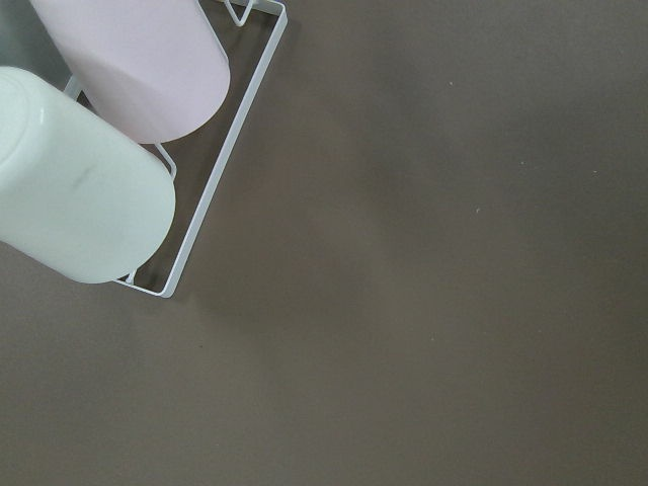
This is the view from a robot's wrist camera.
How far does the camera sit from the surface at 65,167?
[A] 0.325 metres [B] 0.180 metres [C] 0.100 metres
B
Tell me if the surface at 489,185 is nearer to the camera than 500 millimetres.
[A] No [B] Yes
B
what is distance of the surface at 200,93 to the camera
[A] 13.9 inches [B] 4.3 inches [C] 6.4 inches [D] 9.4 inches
D
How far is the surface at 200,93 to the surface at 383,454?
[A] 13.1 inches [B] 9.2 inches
B
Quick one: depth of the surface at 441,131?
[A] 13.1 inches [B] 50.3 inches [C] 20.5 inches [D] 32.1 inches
A
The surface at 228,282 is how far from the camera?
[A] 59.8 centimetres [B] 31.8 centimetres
B
